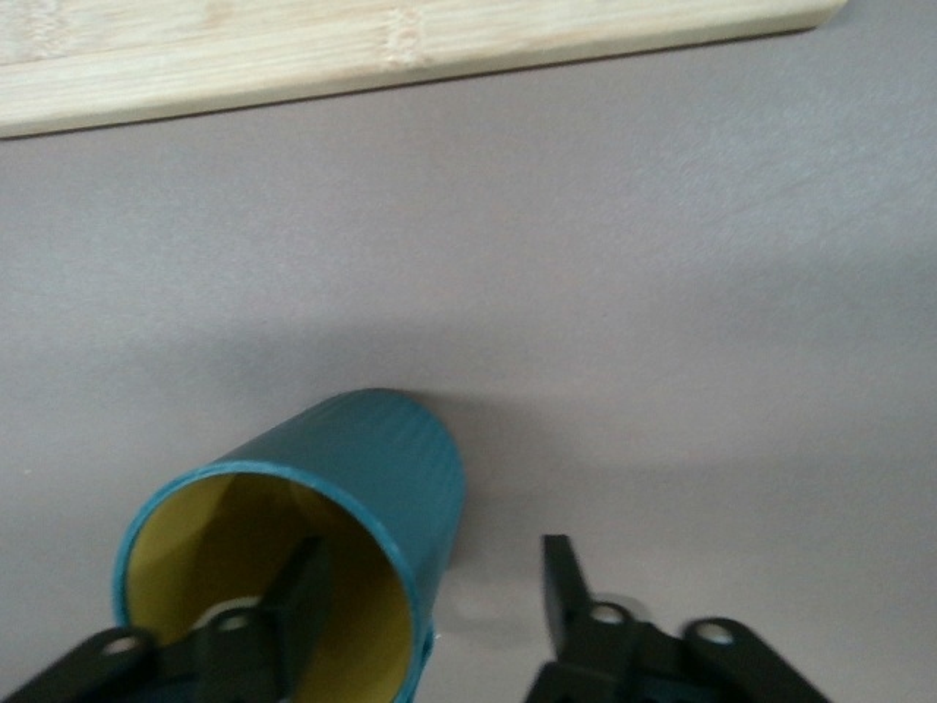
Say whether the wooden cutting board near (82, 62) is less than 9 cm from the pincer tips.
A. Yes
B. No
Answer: B.
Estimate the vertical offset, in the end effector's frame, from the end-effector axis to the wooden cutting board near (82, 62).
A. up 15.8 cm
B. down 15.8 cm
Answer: A.
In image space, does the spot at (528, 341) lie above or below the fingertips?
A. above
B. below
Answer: A.
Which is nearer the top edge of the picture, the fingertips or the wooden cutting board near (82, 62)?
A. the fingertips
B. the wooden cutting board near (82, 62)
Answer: B.
